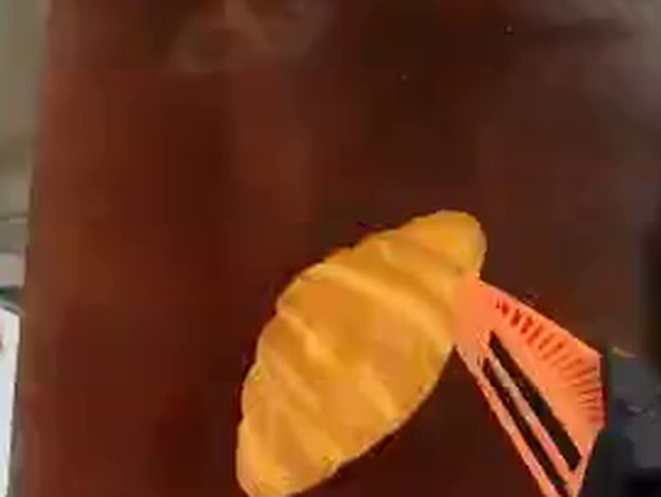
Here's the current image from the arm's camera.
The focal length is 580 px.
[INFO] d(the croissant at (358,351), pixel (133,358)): 10.5 centimeters
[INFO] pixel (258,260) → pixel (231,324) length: 3.2 centimeters
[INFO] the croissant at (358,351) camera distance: 22.6 centimeters
